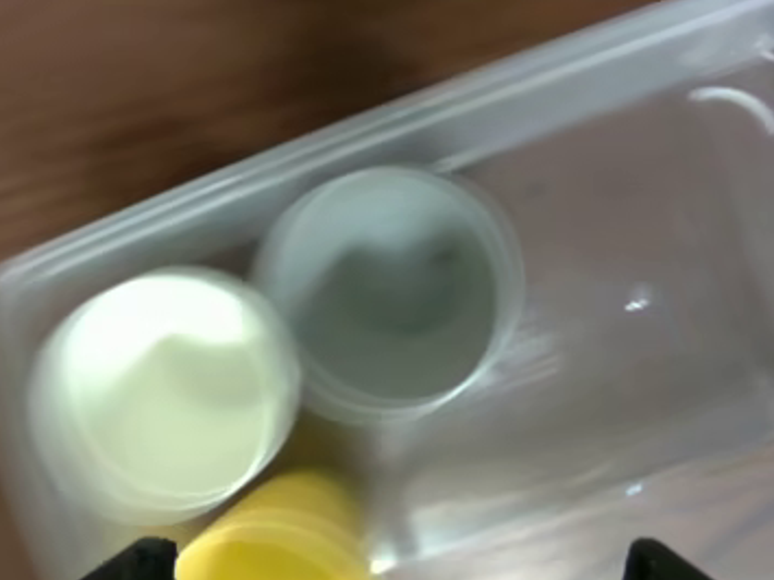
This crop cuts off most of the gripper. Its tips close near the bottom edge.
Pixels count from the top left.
Operator: Estimate the straight-line distance from the gripper tips to the white cup near (x=389, y=262). Answer in a sentence.
Robot: Right now, the white cup near (x=389, y=262) is 14 cm from the gripper tips.
